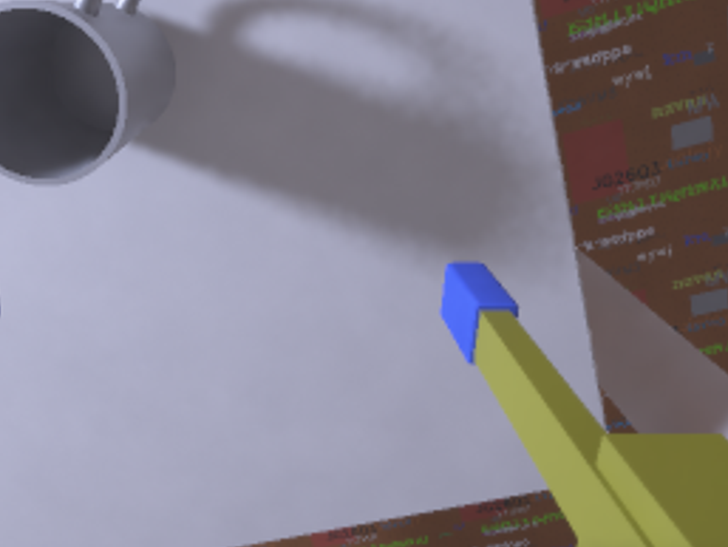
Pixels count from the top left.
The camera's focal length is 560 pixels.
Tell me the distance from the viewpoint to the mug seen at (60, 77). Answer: 27.1 cm
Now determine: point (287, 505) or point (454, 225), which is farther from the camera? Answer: point (287, 505)
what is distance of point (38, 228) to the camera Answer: 31.1 cm
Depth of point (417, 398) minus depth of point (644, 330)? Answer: -22.4 cm
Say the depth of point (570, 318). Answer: 37.9 cm
